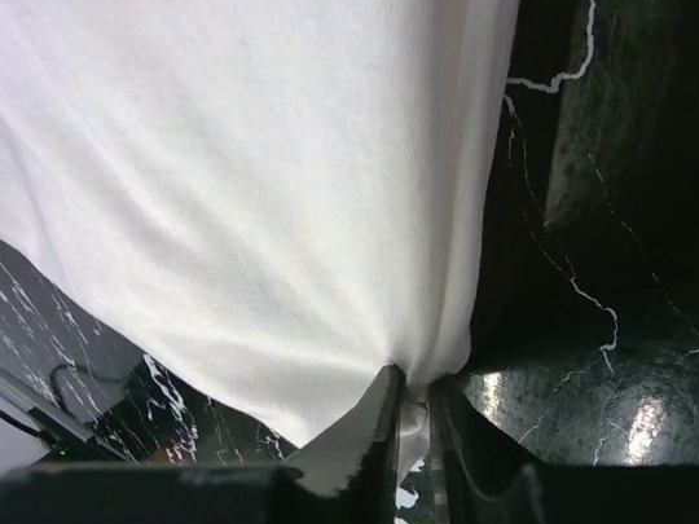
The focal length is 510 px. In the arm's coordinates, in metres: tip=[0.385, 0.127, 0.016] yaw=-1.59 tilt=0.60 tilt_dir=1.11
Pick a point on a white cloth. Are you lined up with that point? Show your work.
White cloth: pixel (246, 175)
Where the gripper would land if lowered vertically: (428, 359)
Error right in the image: about -0.041 m
Error up in the image: about 0.057 m
Image right, in the arm's axes = (cos(yaw), sin(yaw)) = (cos(-1.59), sin(-1.59)) = (-0.019, -1.000)
Image up, in the arm's axes = (-sin(yaw), cos(yaw)) = (1.000, -0.019)
Move = error right * image right + error up * image up = -0.041 * (-0.019, -1.000) + 0.057 * (1.000, -0.019) = (0.058, 0.040) m
New position = tip + move = (0.385, 0.127) + (0.058, 0.040) = (0.443, 0.167) m
Length of the move = sqrt(0.058^2 + 0.040^2) = 0.070 m
Lined up (within 0.02 m)? 0.070 >= 0.02, so no
